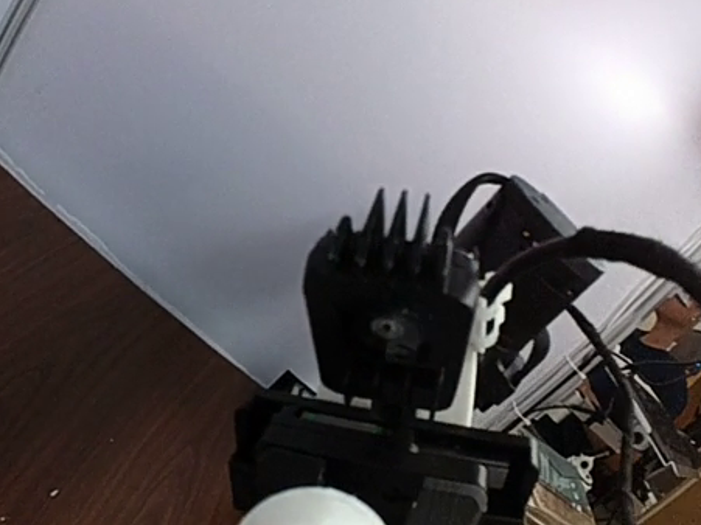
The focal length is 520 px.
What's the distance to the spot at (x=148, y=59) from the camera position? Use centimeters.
Roughly 68.3 centimeters.

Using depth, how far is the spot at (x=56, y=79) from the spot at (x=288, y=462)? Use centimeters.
Roughly 78.8 centimeters.

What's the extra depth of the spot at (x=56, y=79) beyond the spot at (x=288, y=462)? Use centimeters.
Roughly 55.4 centimeters.

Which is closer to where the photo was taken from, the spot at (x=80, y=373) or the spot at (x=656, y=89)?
The spot at (x=80, y=373).

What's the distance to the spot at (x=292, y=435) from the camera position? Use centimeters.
Roughly 15.4 centimeters.

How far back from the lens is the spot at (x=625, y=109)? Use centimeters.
Roughly 64.7 centimeters.

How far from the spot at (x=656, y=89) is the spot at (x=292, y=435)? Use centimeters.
Roughly 72.4 centimeters.

